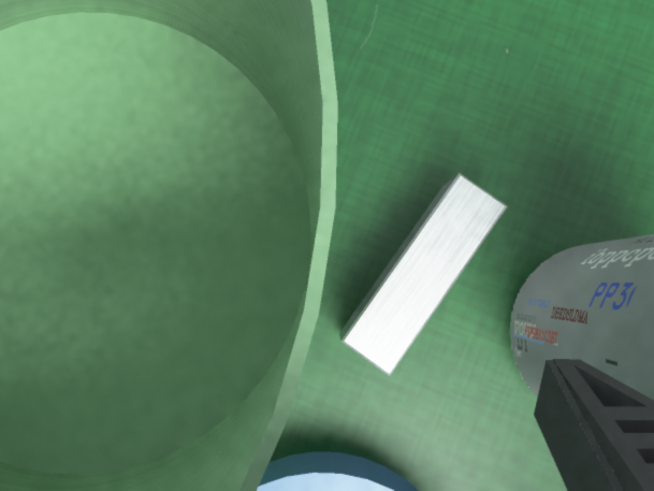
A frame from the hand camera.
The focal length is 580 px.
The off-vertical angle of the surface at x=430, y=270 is 90°.
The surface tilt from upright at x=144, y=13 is 3°.
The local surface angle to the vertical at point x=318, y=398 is 90°.
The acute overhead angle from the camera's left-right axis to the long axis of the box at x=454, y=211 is 55°.
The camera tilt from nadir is 4°.
